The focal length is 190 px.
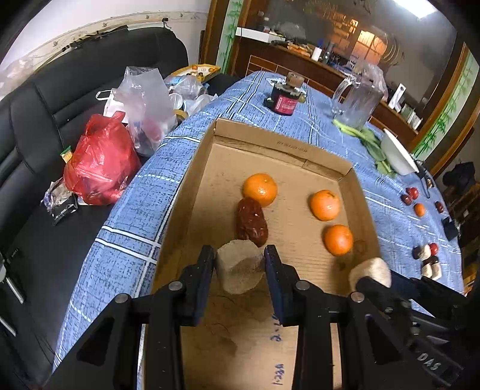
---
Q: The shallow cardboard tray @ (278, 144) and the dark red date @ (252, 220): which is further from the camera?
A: shallow cardboard tray
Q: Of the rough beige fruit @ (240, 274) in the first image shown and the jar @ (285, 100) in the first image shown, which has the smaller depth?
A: rough beige fruit
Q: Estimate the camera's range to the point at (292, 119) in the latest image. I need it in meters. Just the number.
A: 0.323
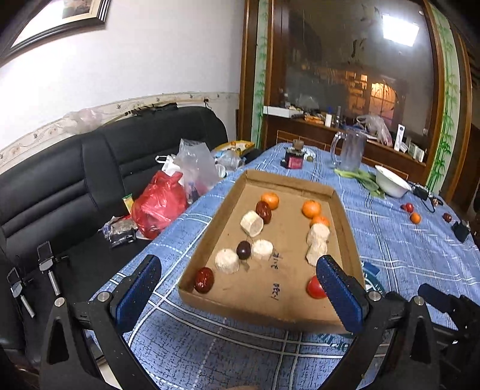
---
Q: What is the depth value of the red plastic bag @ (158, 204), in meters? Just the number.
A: 0.633
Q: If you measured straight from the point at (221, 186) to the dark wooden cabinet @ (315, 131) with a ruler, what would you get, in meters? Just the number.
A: 0.950
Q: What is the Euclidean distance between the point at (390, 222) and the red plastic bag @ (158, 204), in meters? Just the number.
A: 0.722
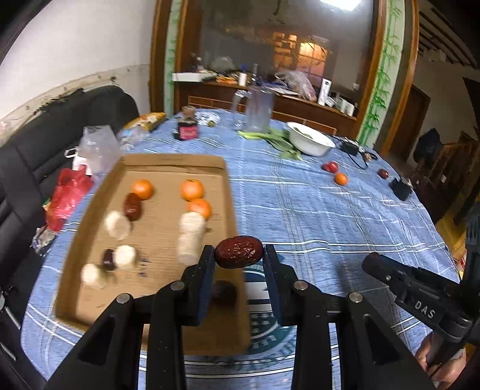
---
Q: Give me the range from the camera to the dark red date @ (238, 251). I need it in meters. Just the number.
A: 0.113
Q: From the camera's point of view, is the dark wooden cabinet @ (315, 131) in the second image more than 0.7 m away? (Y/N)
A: Y.
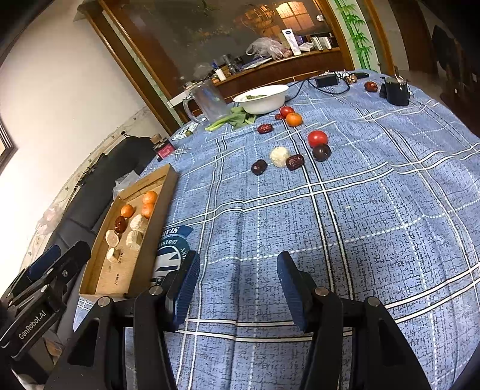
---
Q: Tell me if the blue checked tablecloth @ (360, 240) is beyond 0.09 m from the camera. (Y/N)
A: Y.
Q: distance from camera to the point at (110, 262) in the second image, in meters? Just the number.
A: 0.559
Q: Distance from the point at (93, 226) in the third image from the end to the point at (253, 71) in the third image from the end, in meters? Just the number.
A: 1.596
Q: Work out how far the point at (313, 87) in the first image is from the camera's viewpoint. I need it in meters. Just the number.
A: 0.813
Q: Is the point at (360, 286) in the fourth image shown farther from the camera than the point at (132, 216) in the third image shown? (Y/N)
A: N.
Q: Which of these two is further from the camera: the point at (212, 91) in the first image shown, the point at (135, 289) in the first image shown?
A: point at (212, 91) in the first image shown
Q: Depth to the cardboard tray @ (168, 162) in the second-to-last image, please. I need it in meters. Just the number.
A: 0.320
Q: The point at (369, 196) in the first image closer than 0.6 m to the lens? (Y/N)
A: Y.
